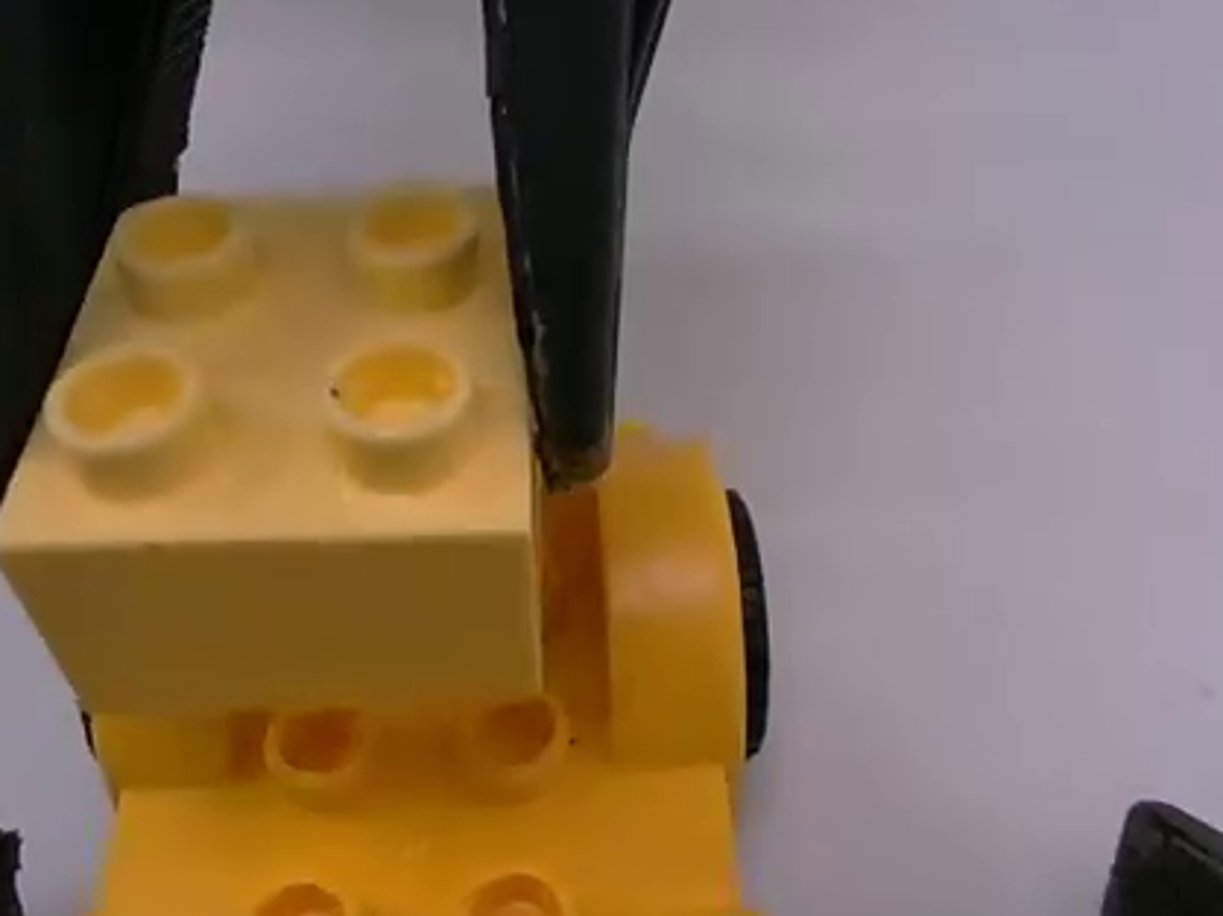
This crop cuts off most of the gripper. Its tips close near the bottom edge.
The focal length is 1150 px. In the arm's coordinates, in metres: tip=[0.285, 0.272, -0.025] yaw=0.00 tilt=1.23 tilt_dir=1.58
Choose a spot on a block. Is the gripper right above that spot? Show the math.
Block: pixel (270, 501)
Going straight down, the gripper lands at: (565, 876)
Error right in the image: about -0.017 m
Error up in the image: about 0.005 m
Image right, in the arm's axes = (cos(yaw), sin(yaw)) = (cos(0.00), sin(0.00)) = (1.000, 0.000)
Image up, in the arm's axes = (-sin(yaw), cos(yaw)) = (0.000, 1.000)
Move = error right * image right + error up * image up = -0.017 * (1.000, 0.000) + 0.005 * (0.000, 1.000) = (-0.017, 0.005) m
New position = tip + move = (0.285, 0.272) + (-0.017, 0.005) = (0.268, 0.277) m
Length of the move = sqrt((-0.017)^2 + 0.005^2) = 0.018 m
Lined up (within 0.02 m)? 0.018 < 0.02, so yes
